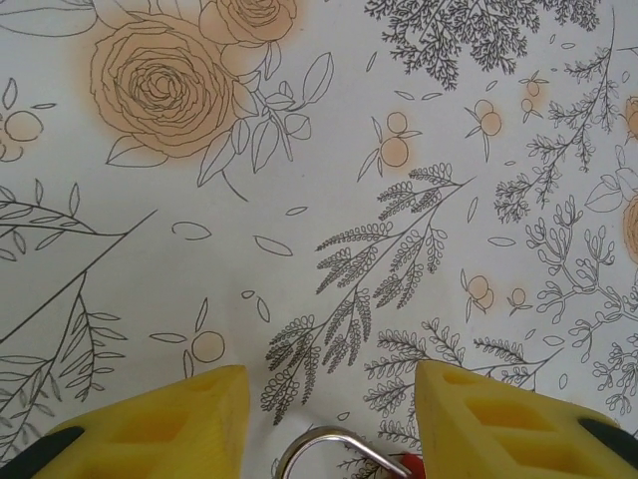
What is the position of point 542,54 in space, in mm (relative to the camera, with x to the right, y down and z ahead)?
(97, -82, 169)

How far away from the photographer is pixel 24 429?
9.6 centimetres

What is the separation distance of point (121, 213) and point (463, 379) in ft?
0.32

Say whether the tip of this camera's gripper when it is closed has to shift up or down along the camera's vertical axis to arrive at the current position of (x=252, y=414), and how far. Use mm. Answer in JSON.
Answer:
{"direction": "down", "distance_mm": 17}

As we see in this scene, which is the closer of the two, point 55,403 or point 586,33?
point 55,403

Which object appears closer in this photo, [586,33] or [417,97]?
[417,97]

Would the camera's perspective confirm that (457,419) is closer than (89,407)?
Yes

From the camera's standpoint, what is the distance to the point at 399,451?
130 mm

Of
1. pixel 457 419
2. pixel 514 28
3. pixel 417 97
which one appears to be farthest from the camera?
pixel 514 28

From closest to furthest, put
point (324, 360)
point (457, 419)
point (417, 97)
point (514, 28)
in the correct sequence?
point (457, 419)
point (324, 360)
point (417, 97)
point (514, 28)

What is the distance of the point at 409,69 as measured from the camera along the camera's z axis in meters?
0.14

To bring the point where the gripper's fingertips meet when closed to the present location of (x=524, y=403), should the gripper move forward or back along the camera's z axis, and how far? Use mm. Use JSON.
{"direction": "back", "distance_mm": 24}

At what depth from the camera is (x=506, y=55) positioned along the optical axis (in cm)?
16.2

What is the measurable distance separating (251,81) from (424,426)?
0.357 feet

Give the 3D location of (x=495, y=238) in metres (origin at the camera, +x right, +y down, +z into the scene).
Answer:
(0.068, -0.001, 0.152)

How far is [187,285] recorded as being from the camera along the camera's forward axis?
11.2 cm

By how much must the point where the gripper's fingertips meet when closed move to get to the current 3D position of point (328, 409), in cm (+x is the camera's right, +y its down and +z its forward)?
(0.0, 2.0, 2.9)

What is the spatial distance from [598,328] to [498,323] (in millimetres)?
56

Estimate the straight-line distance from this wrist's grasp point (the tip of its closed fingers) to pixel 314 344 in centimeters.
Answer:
3.0

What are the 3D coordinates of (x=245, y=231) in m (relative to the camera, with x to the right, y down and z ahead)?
(-0.023, -0.003, 0.119)

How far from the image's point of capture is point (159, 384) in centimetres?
10.7

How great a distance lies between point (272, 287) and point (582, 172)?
0.488 ft

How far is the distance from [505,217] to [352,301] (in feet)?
0.24

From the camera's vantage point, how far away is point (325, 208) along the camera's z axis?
128 millimetres

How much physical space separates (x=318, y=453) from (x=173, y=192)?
9.1 centimetres

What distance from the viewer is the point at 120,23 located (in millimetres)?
111

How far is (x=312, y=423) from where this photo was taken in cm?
12.1
